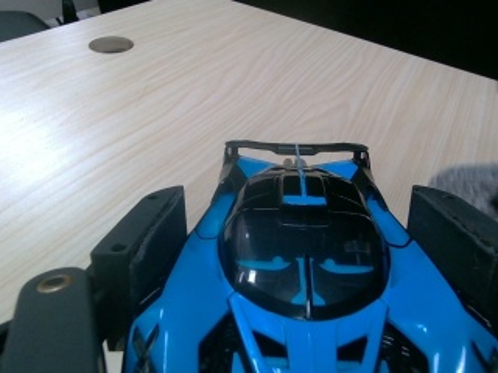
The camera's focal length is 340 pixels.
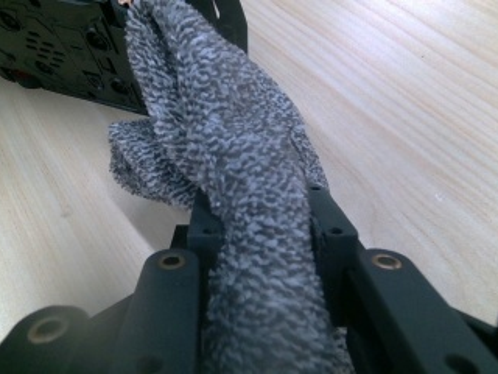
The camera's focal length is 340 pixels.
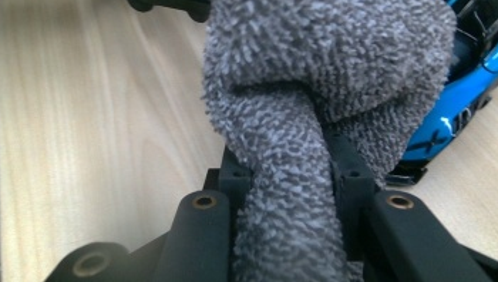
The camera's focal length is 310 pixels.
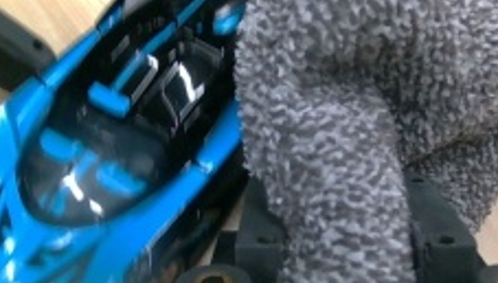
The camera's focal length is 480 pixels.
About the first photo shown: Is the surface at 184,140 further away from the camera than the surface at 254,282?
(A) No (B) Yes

B

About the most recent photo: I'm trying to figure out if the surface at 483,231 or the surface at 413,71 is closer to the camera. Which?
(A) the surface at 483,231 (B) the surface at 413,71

B

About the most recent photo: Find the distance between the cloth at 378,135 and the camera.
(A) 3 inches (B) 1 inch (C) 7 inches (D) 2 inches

A

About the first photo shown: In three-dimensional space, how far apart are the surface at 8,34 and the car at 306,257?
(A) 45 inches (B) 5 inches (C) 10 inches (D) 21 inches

A

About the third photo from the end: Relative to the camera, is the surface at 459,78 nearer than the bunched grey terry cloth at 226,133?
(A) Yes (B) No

B

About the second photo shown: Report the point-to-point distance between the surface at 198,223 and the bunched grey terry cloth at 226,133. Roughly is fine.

1 inch

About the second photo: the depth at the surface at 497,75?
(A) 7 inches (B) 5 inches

A

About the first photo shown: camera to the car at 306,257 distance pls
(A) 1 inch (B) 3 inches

B

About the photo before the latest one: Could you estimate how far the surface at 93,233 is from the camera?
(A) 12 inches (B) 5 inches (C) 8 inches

B

